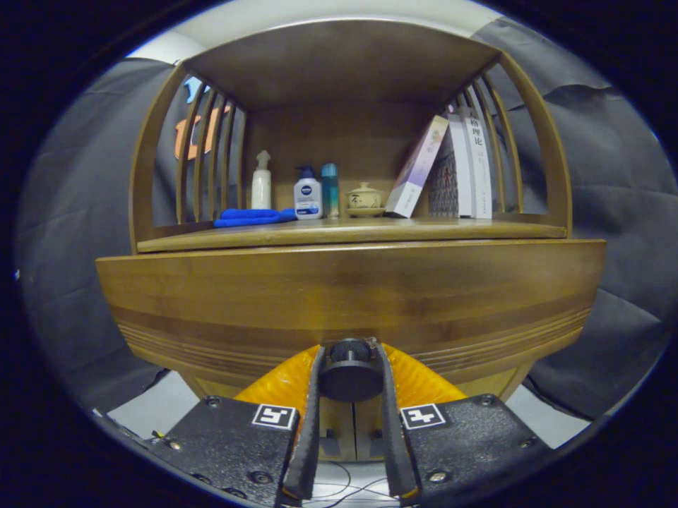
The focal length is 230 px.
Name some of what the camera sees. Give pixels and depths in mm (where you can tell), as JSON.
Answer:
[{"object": "small lidded ceramic cup", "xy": [364, 198], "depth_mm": 440}, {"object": "countertop", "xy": [348, 231]}, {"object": "white pump bottle", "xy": [307, 195], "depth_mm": 478}, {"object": "folded blue cloth", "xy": [253, 217], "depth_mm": 394}, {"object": "round dark knob", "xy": [349, 371], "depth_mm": 102}, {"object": "slatted wooden hutch", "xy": [348, 64]}]

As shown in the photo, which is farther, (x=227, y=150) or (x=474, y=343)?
(x=227, y=150)

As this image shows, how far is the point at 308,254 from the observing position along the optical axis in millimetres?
133

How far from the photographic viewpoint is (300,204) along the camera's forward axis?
19.08 inches

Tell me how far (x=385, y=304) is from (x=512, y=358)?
0.148 m

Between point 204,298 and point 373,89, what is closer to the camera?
point 204,298

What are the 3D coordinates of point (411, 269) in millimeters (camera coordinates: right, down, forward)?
(43, 10, 132)

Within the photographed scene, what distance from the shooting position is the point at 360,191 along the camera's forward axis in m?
0.438

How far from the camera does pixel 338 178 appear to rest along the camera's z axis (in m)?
0.510

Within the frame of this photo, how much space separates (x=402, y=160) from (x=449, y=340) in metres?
0.489

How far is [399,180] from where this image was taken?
1.448 feet

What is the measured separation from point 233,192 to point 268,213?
6.94 inches

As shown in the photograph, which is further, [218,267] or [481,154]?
[481,154]

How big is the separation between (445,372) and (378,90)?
61.4 centimetres

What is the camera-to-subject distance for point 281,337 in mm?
149

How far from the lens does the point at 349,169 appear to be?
50.4 cm

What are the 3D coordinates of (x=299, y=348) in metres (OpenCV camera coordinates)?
(-0.030, 0.077, 0.149)

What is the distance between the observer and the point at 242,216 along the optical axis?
39.3 centimetres
